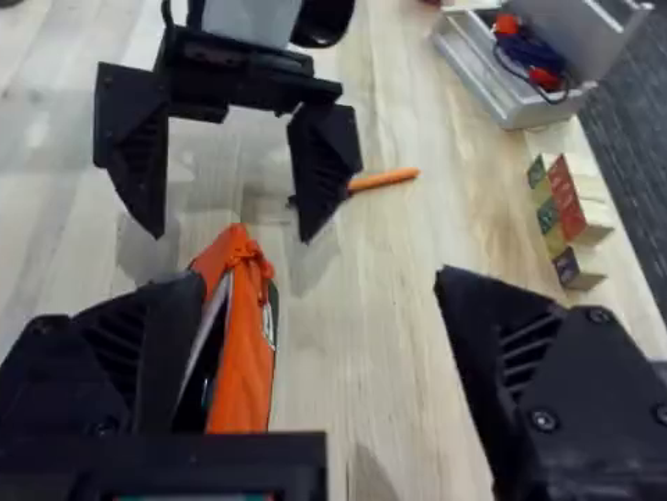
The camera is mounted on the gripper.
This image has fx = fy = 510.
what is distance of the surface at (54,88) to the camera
Roughly 47.8 centimeters from the viewpoint.

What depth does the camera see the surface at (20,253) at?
I'd say 38.0 centimeters.

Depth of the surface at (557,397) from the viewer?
Depth: 11.9 centimeters.

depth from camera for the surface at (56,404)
About 11.4 centimeters from the camera.

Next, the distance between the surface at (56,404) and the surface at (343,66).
The distance is about 55.2 centimeters.

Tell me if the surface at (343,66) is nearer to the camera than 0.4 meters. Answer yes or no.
No.

